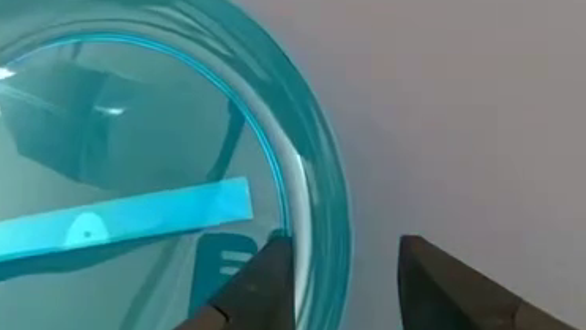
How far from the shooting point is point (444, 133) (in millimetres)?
153

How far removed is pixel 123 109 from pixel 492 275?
0.114m

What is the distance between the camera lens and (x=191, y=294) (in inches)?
5.43

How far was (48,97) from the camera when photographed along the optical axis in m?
0.140

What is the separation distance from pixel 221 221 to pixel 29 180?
54 millimetres

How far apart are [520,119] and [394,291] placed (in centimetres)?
6.2

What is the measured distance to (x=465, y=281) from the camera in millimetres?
82

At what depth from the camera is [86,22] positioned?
0.455ft

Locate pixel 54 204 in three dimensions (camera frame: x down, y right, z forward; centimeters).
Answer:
(1.1, -6.5, 13.9)

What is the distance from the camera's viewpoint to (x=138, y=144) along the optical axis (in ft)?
0.463

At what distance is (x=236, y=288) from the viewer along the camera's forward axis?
8.0 centimetres

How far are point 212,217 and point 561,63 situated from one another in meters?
0.109

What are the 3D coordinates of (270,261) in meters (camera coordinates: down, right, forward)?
(0.017, -0.004, 0.092)

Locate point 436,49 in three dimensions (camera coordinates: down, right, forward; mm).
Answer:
(-34, 43, 156)

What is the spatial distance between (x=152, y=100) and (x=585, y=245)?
0.128 meters

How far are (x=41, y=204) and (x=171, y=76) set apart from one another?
0.163 ft

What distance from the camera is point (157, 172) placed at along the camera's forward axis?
0.142 metres

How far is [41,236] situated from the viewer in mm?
138
